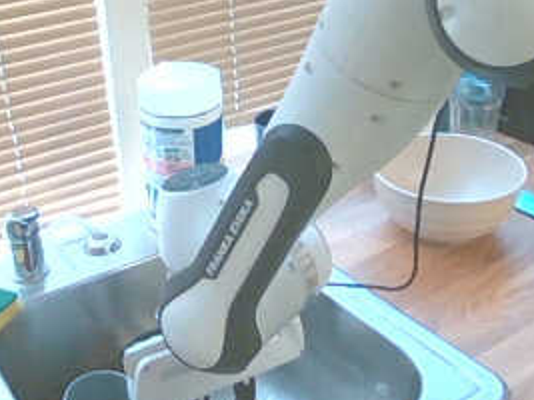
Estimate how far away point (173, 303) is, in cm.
66.5
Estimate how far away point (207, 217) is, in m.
0.746
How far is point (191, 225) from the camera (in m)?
0.748
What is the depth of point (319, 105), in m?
0.570
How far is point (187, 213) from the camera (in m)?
0.745
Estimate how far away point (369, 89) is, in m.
0.550
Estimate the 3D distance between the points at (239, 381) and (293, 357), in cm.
6.7
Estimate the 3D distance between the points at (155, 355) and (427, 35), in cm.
45.2
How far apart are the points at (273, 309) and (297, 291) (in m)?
0.038
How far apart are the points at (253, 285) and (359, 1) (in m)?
0.233
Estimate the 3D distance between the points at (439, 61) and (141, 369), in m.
0.452
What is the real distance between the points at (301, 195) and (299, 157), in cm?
2.9
